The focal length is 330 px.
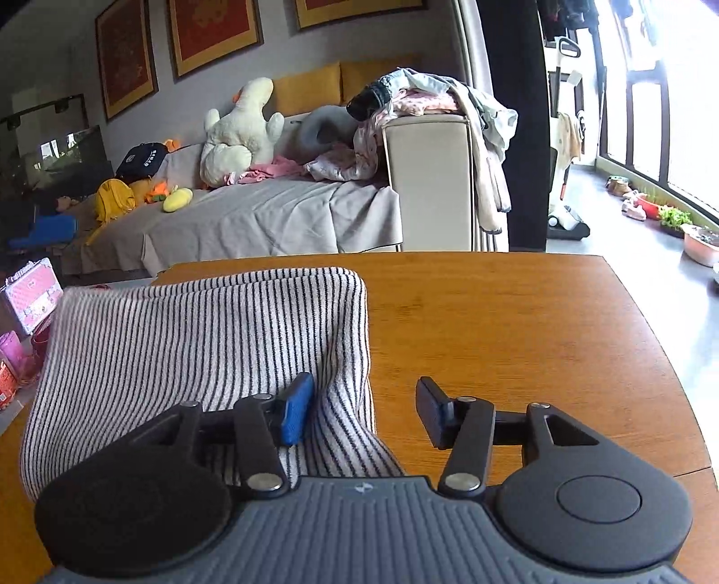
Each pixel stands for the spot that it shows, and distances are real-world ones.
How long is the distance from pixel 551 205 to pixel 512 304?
1640 millimetres

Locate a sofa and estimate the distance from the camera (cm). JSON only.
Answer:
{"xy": [270, 216], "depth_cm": 104.3}

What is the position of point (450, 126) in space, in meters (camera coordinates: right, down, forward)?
(0.229, -0.478, 0.781)

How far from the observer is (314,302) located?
6.30 inches

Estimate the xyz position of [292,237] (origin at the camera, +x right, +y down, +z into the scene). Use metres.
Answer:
(-0.232, -0.220, 1.057)

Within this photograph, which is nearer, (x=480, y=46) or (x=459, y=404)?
(x=459, y=404)

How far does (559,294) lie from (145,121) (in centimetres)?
266.3

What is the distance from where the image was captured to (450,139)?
2.617 ft

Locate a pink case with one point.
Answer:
[32,292]

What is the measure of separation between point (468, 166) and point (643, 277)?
1.103 meters

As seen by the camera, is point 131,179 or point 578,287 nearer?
point 578,287

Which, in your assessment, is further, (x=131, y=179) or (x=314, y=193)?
(x=131, y=179)

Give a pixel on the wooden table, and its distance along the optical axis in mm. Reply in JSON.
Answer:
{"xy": [517, 324], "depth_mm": 239}

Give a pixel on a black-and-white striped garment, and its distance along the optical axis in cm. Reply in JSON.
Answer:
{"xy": [189, 342], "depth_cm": 15.8}

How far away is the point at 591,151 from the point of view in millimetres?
2936

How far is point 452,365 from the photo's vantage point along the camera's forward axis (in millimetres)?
214

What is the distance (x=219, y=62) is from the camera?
4.864ft

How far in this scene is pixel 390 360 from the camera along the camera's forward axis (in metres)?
0.226

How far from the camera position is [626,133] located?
225.0cm

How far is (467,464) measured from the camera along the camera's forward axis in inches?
2.40

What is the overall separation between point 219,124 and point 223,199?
580 mm
